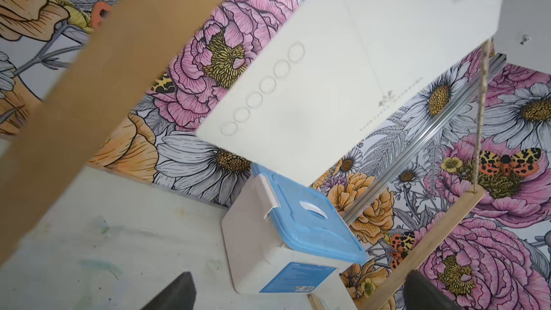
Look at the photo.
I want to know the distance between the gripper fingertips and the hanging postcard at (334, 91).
8.7 cm.
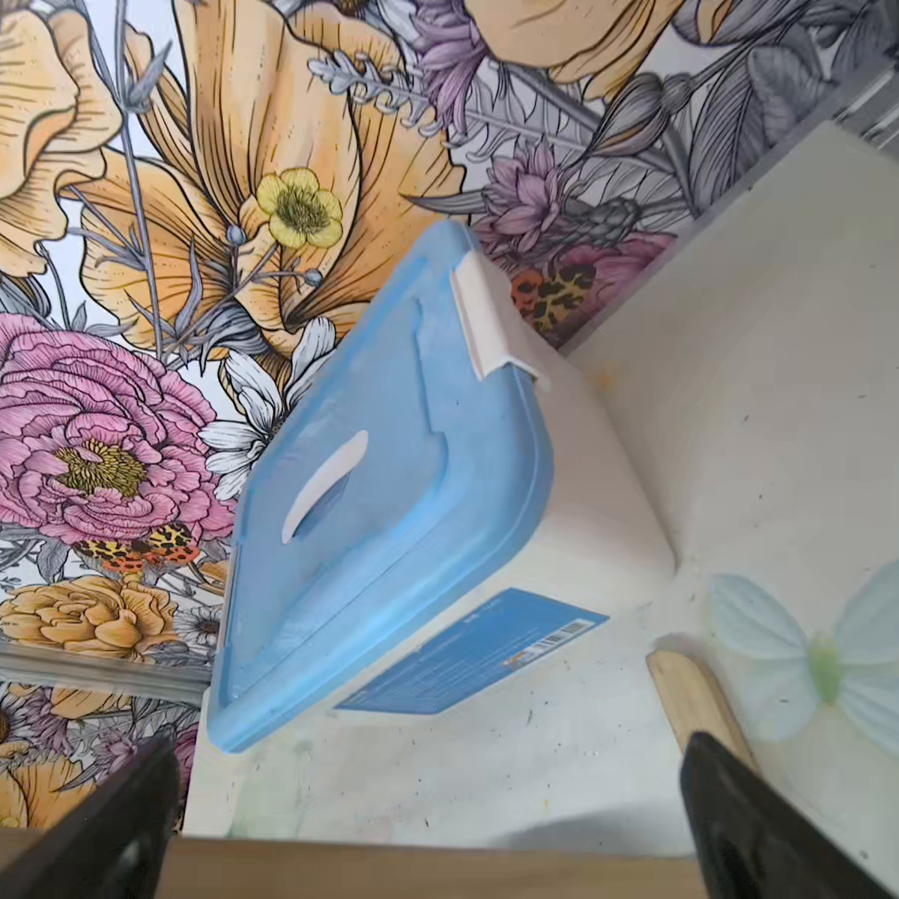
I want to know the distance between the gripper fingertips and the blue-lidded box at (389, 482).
19.5 cm.
